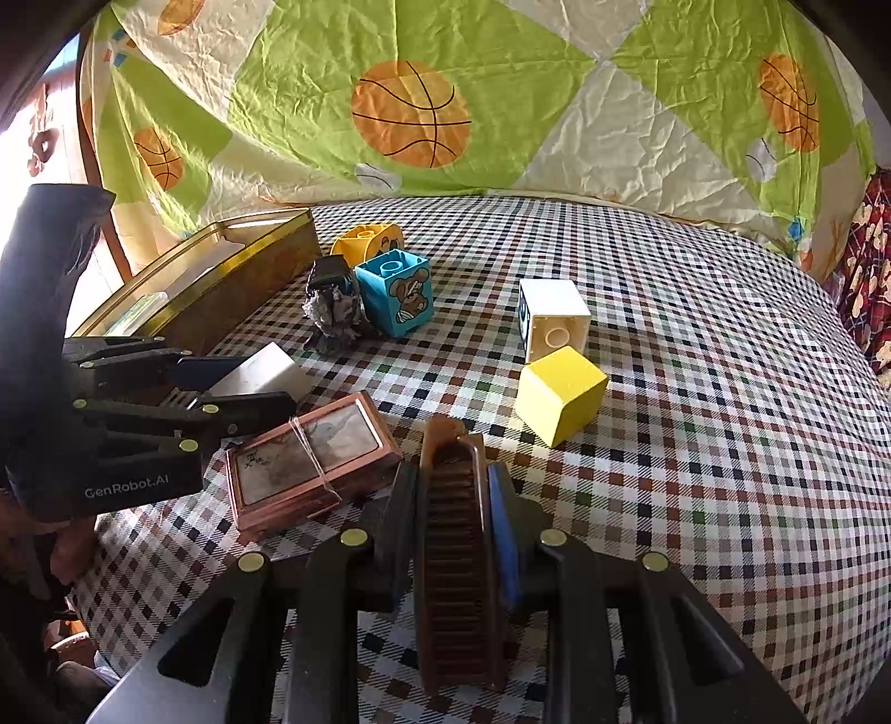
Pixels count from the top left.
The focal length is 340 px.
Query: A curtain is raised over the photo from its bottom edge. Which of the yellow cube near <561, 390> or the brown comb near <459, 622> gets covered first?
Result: The brown comb
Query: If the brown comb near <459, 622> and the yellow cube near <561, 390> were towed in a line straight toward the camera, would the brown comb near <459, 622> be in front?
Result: Yes
